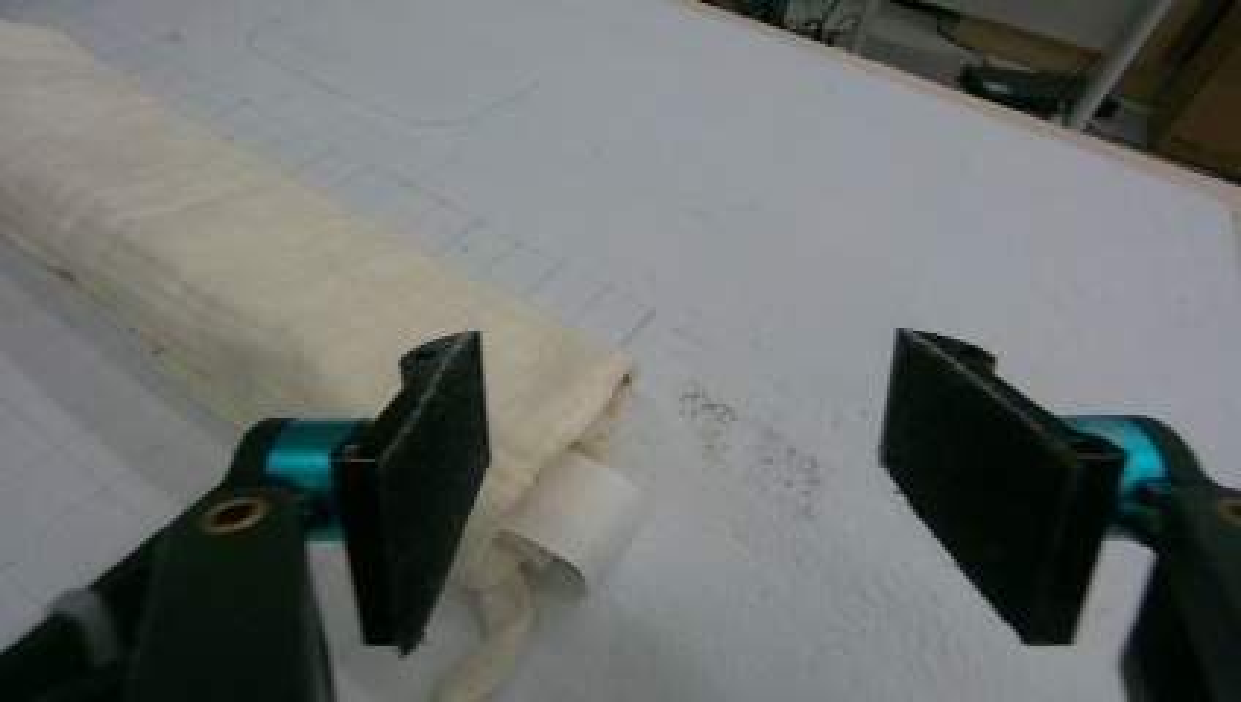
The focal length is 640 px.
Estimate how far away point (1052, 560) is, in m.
0.068
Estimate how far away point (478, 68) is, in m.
0.330
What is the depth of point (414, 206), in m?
0.248
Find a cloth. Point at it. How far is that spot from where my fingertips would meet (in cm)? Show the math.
Where the fingertips would meet: pixel (670, 387), depth ~ 11.2 cm
Cloth: pixel (273, 299), depth ~ 16.5 cm
Ahead = object depth - fingertip depth = 16.5 - 11.2 = 5.3 cm
Right of the fingertips ~ -9.9 cm
Down from the fingertips ~ -2.0 cm
Straight-line distance = sqrt(ahead**2 + right**2 + down**2) = sqrt(5.3**2 + (-9.9)**2 + (-2.0)**2) = 11.4 cm
